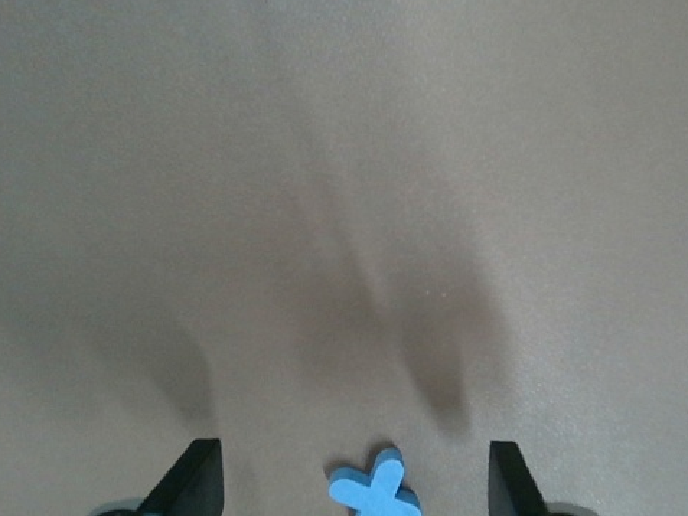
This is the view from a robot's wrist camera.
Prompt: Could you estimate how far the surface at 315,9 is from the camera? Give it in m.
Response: around 0.157 meters

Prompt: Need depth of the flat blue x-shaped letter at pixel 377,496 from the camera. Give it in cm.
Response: around 16.6 centimeters

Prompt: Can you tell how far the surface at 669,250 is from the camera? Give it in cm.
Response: around 16.1 centimeters

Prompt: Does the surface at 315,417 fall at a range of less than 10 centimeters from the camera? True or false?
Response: false

